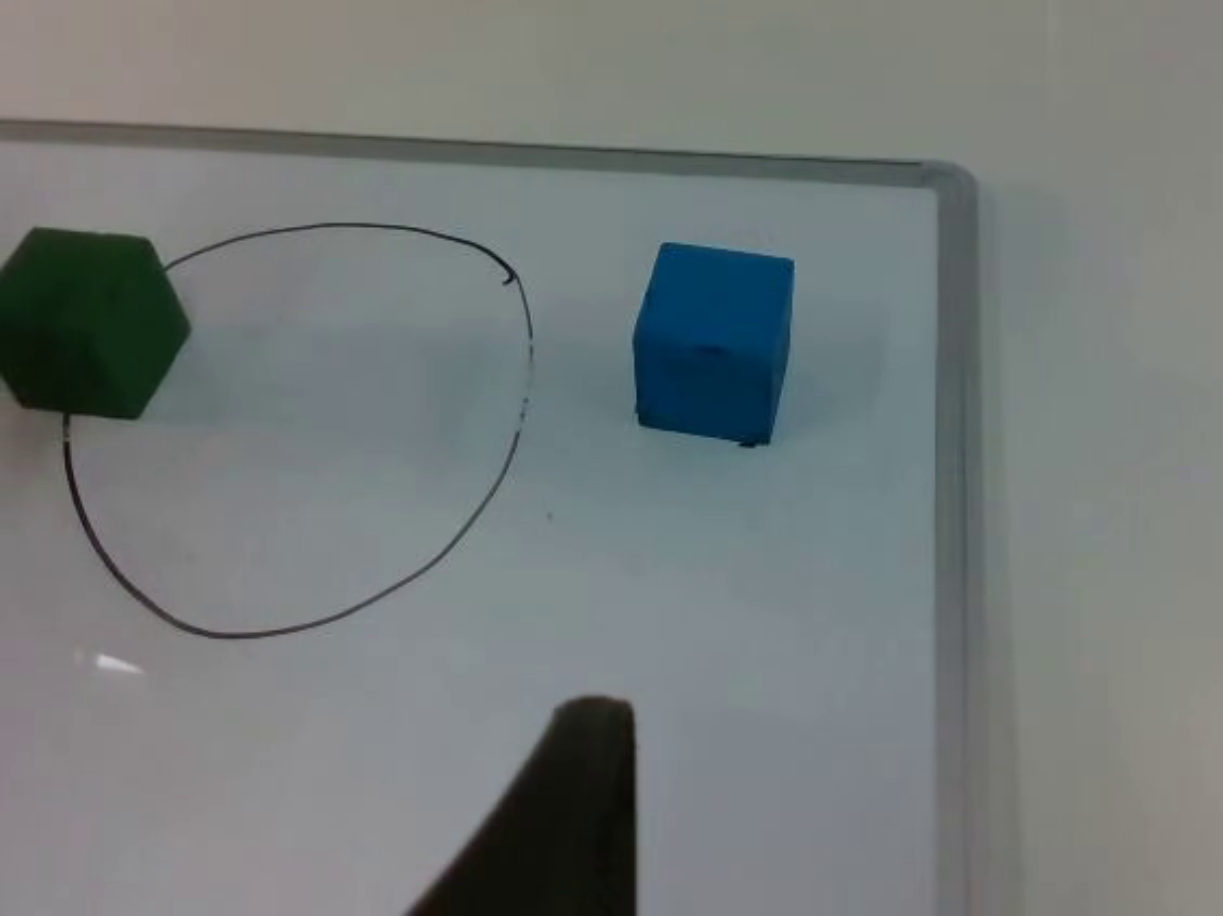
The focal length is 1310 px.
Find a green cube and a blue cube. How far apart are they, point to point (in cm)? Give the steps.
Green cube: pixel (94, 321), depth ≈ 45.9 cm
Blue cube: pixel (715, 321), depth ≈ 45.1 cm
Difference in the image plane ≈ 21.4 cm
Depth difference = 45.9 − 45.1 = 0.8 cm
Straight-line distance = √(difference in the image plane² + depth difference²) = √(21.4² + 0.8²) = 21.4 cm
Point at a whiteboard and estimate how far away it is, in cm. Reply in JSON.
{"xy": [747, 592], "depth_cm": 43.9}
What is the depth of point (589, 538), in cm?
45.5
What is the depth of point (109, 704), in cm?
41.8
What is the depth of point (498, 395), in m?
0.50
